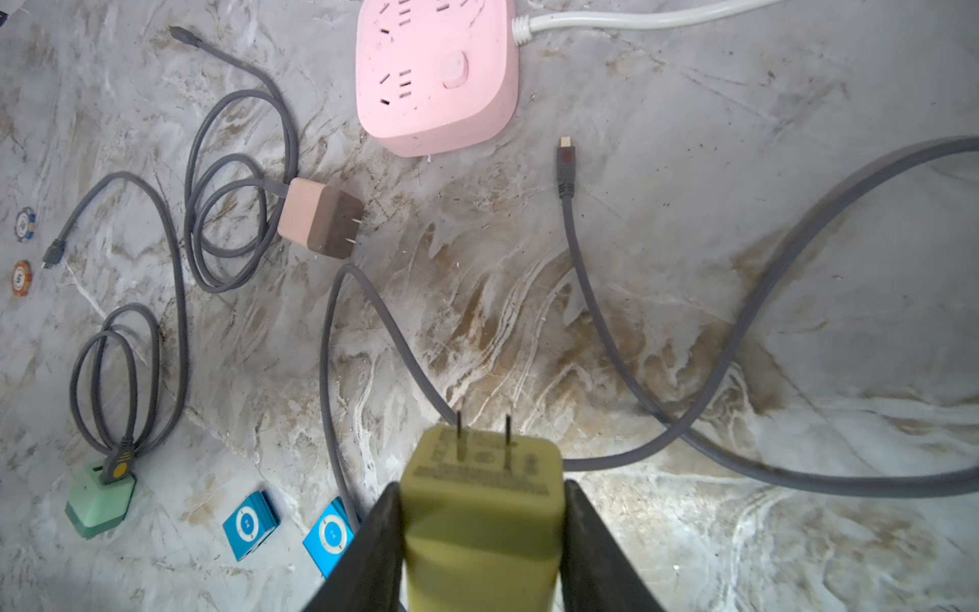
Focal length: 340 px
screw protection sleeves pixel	Screw protection sleeves not visible.
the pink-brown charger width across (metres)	0.047
